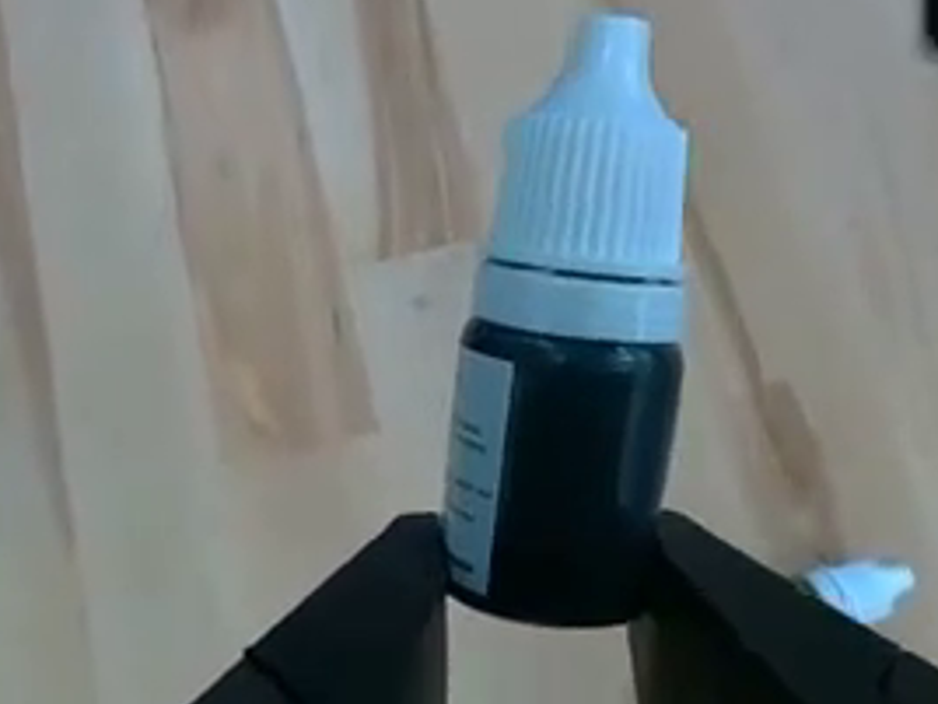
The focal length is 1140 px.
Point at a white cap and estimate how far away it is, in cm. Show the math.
Location: (593, 145)
Edge pixels: (583, 276), (601, 14)
Span in pixels = sqrt((601 - 583)^2 + (276 - 14)^2) = 263 px
True span: about 2.1 cm
Depth = focal length * true span / span in pixels = 1140 * 2.1 / 263 = 9.1 cm
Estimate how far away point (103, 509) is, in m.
0.306
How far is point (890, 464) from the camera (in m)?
0.296
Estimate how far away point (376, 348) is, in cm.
31.5
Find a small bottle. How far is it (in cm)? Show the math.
Location: (572, 348)
Edge pixels: (534, 620), (621, 17)
Span in pixels = sqrt((621 - 534)^2 + (620 - 17)^2) = 609 px
True span: about 4.8 cm
Depth = focal length * true span / span in pixels = 1140 * 4.8 / 609 = 9.0 cm
